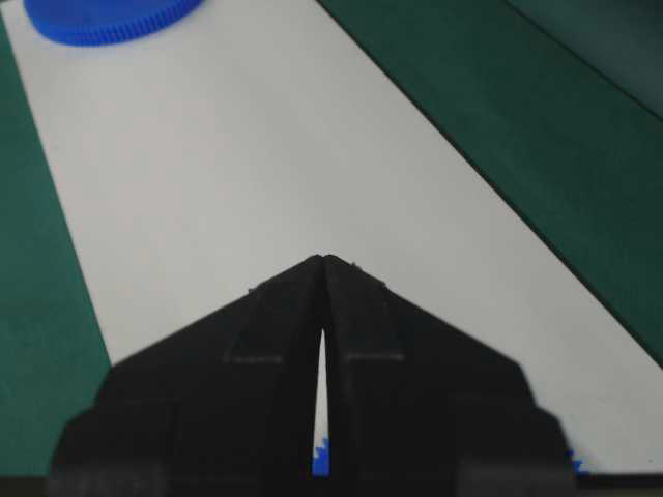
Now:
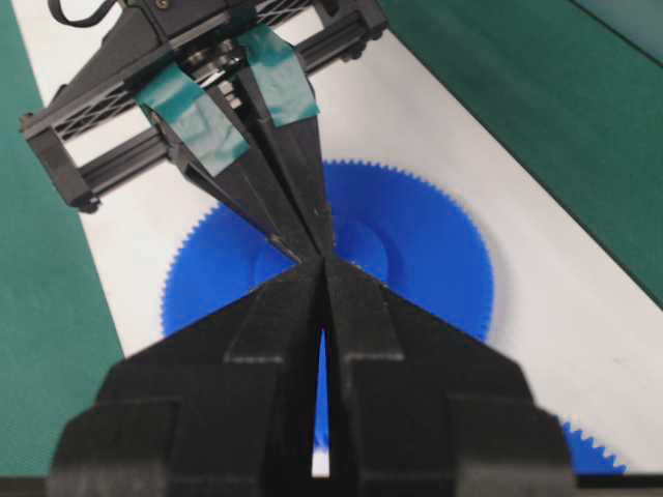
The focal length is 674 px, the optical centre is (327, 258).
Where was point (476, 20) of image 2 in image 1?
[468, 63]
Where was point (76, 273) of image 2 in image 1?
[73, 307]
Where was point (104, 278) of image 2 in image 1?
[101, 312]
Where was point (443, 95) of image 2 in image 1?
[436, 137]
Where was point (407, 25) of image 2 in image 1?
[401, 66]
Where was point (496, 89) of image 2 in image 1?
[488, 132]
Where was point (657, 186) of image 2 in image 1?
[642, 232]
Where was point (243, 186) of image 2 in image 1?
moved
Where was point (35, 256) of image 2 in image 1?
[32, 288]
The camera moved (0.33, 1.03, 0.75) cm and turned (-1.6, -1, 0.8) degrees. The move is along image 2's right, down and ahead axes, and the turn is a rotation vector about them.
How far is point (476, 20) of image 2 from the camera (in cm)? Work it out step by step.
Match in image 1: (468, 63)
Lens distortion: small
Without the rotation = (468, 63) rotated by (1.6, 1, -0.8) degrees = (479, 40)
Disparity in y = 40 - 20 = 20 px
Pixels from centre = 40 - 258 = -218 px
Depth = (focal length * move down - pixels from centre * move ahead) / disparity = (674 * 1.03 - (-218) * 0.75) / 20 = (694.22 - (-163.5)) / 20 = 857.72 / 20 = 42.9 cm
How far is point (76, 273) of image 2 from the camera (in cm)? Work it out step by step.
Match in image 1: (73, 307)
Lens distortion: small
Without the rotation = (73, 307) rotated by (1.6, 1, -0.8) degrees = (87, 291)
Disparity in y = 291 - 273 = 18 px
Pixels from centre = 291 - 258 = 33 px
Depth = (focal length * move down - pixels from centre * move ahead) / disparity = (674 * 1.03 - 33 * 0.75) / 18 = (694.22 - 24.75) / 18 = 669.47 / 18 = 37.2 cm
